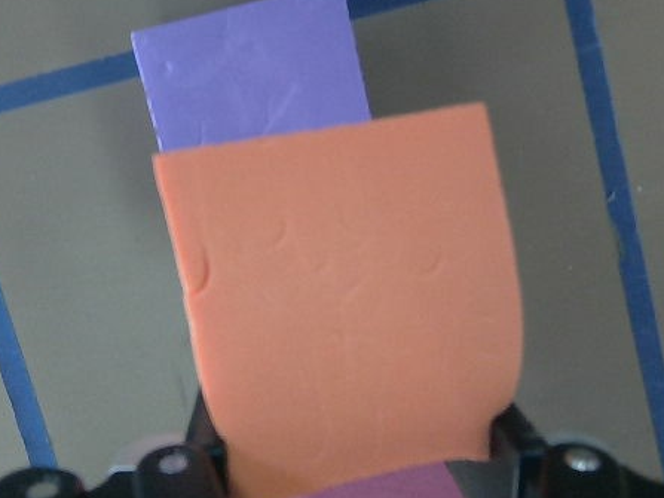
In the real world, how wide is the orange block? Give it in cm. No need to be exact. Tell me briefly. It measures about 6 centimeters.
